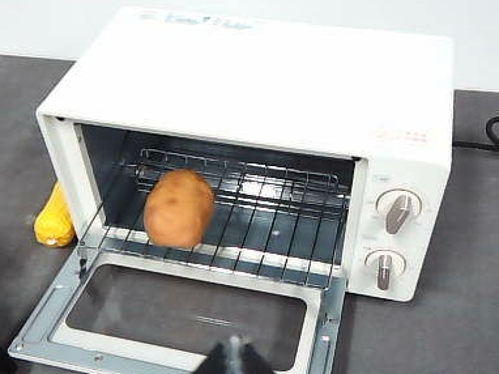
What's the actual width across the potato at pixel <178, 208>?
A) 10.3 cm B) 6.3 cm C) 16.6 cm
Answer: B) 6.3 cm
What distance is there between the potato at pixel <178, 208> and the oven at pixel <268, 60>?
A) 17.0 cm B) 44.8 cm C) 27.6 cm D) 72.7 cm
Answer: A) 17.0 cm
